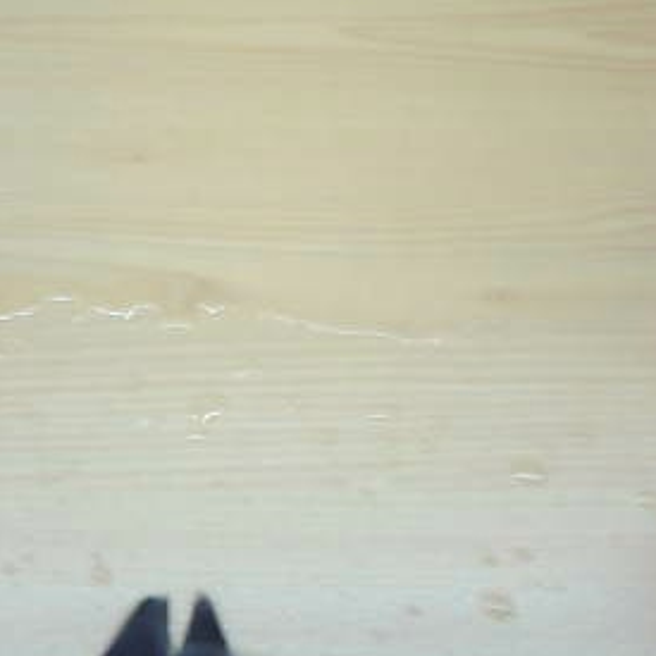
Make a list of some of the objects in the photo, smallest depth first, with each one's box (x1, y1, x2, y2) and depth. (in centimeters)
water spill: [477, 589, 515, 623], 24.7 cm
water spill: [508, 458, 549, 487], 27.9 cm

